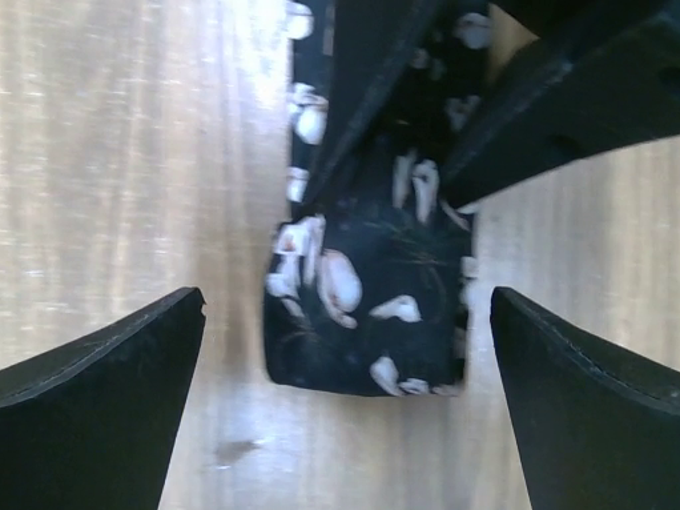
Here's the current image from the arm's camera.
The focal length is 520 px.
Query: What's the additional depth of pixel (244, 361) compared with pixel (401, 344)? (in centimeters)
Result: Roughly 6.1 cm.
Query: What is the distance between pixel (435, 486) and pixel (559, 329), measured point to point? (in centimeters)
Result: Roughly 10.7 cm.
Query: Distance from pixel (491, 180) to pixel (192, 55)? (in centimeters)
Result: Approximately 12.0 cm.
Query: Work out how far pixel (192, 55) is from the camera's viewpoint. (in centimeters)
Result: Maybe 17.9 cm.
